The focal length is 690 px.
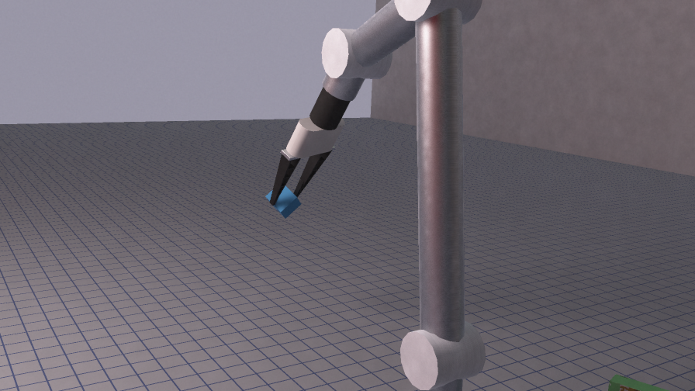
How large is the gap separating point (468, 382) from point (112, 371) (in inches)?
22.83

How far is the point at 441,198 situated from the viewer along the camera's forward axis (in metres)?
0.88

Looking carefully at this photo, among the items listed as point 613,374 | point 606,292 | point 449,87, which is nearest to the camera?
point 449,87

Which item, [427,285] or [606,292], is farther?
[606,292]

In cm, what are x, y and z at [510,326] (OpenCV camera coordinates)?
(32.5, 26.1, 137.2)

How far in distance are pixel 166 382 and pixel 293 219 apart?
1095 mm

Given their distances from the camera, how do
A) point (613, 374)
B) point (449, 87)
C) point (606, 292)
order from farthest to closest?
1. point (606, 292)
2. point (613, 374)
3. point (449, 87)

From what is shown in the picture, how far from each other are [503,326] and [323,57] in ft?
2.15

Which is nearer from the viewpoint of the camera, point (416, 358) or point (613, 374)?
point (416, 358)

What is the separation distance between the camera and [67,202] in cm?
226.3

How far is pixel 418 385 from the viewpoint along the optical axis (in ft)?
2.98

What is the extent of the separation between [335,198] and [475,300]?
106.2cm

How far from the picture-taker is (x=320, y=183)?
276.3cm

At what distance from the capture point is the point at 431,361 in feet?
2.89

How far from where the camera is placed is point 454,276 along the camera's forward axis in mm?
890

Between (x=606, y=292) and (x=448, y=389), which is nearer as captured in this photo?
(x=448, y=389)

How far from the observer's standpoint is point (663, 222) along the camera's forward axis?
234.0cm

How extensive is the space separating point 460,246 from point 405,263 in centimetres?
87.2

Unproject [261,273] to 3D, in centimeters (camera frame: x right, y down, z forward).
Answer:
(-20.5, 18.4, 163.2)

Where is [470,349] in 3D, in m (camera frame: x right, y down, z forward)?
(0.161, 0.202, 0.905)

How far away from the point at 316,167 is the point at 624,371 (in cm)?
64.9

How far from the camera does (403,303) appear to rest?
4.836ft

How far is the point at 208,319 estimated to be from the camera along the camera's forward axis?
1346 millimetres
